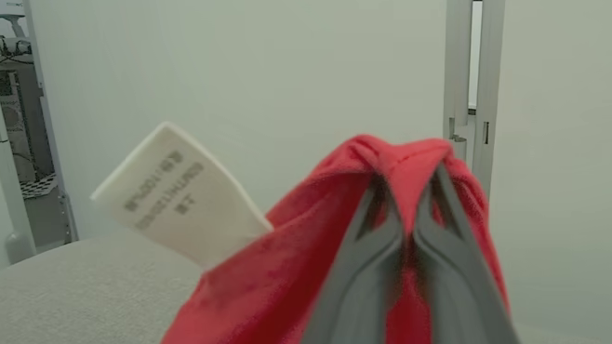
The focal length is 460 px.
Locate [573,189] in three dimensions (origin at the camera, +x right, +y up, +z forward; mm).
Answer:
(384, -28, 611)

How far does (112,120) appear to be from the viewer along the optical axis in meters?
1.09

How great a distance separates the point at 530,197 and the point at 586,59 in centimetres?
21.7

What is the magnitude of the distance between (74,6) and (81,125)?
268 mm

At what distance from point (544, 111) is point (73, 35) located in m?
0.98

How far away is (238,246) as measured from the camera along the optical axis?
5.03 inches

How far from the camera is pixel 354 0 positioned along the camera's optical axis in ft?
2.31

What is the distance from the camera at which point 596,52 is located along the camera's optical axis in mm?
541

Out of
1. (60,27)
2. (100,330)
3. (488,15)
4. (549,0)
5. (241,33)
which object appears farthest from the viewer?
(60,27)

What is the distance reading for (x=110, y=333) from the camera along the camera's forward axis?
0.46 meters

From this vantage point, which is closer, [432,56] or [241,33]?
[432,56]

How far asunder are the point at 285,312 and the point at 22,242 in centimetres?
108.9

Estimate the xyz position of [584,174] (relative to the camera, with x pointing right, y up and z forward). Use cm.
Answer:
(39.3, -0.6, 59.7)

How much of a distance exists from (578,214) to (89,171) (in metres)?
1.06

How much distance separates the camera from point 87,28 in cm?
103.9

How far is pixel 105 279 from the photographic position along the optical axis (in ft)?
1.82

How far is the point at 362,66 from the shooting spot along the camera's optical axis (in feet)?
2.40

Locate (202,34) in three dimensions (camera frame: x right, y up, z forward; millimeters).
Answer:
(-190, 256, 883)

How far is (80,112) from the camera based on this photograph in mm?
1136

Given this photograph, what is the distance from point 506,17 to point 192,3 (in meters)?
0.57

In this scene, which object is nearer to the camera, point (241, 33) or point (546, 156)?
point (546, 156)

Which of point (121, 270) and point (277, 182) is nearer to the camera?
point (121, 270)

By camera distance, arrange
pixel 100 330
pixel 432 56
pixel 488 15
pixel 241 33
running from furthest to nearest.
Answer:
pixel 241 33 > pixel 432 56 > pixel 488 15 > pixel 100 330
